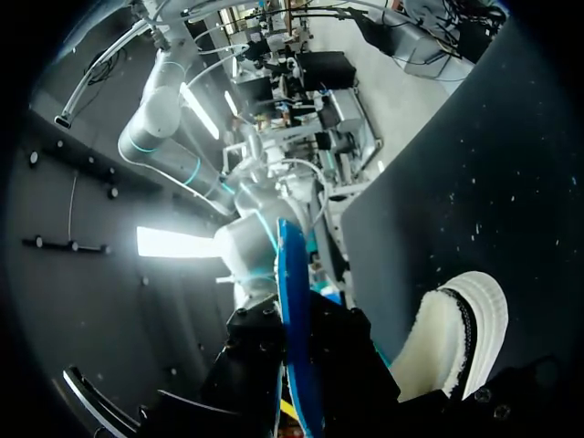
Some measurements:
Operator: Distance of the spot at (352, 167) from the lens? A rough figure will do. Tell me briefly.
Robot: 90 in from the camera.
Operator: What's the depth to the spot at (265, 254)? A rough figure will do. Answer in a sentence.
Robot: The camera is 13 in from the spot at (265, 254).
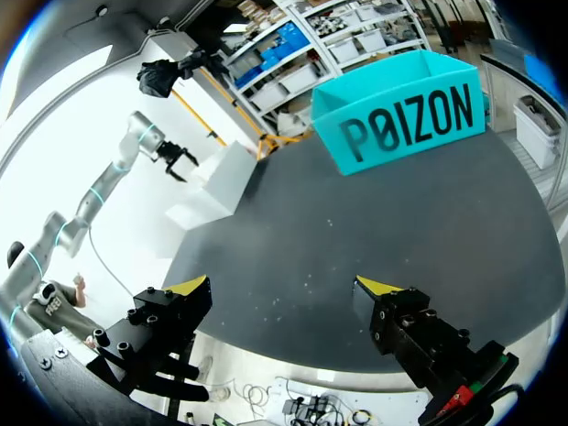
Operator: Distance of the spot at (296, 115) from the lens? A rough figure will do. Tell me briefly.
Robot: 95 in from the camera.
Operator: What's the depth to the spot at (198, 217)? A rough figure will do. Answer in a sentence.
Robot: The camera is 28 in from the spot at (198, 217).
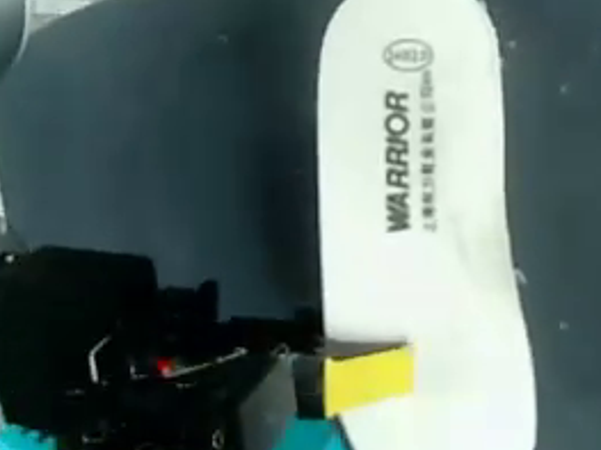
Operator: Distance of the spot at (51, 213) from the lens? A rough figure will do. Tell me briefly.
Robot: 19 in from the camera.
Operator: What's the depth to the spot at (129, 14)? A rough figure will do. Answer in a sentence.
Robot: The camera is 15 in from the spot at (129, 14).
